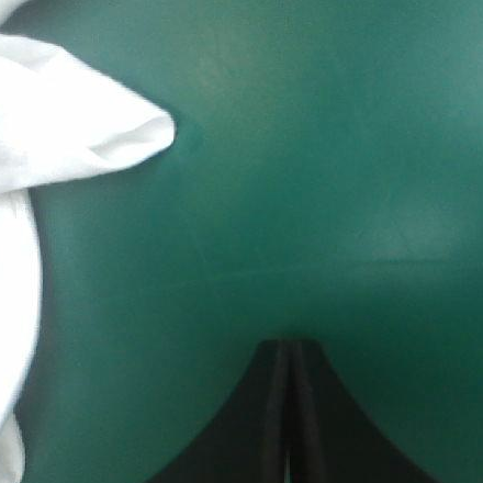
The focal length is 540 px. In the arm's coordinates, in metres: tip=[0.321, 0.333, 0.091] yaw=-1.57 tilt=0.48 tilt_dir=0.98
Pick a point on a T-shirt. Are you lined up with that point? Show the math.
T-shirt: pixel (9, 142)
Going straight down, the gripper lands at: (289, 378)
Offset right in the image ≈ -0.068 m
Offset up in the image ≈ 0.053 m
Image right, in the arm's axes = (cos(yaw), sin(yaw)) = (cos(-1.57), sin(-1.57)) = (0.001, -1.000)
Image up, in the arm's axes = (-sin(yaw), cos(yaw)) = (1.000, 0.001)
Move = offset right × image right + offset up × image up = -0.068 × (0.001, -1.000) + 0.053 × (1.000, 0.001) = (0.053, 0.068) m
Target = tip + move = (0.321, 0.333) + (0.053, 0.068) = (0.374, 0.401) m
Distance to move = √(0.053² + 0.068²) = 0.086 m
Lined up (within 0.02 m)? 0.086 ≥ 0.02, so no
